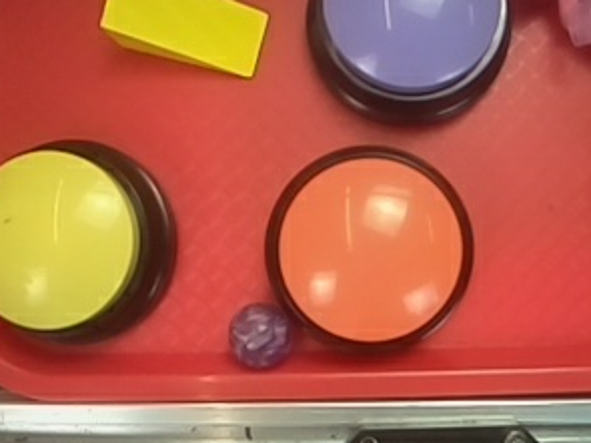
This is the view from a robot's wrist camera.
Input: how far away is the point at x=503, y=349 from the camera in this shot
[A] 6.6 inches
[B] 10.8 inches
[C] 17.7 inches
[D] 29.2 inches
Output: B
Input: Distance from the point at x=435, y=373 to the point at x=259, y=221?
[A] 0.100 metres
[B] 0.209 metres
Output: A
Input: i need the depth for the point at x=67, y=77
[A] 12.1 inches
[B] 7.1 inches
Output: A
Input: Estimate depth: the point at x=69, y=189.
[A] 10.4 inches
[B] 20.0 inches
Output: A
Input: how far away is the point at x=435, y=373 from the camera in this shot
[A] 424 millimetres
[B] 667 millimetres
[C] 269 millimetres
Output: C
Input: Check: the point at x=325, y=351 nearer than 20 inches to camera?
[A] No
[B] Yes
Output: B
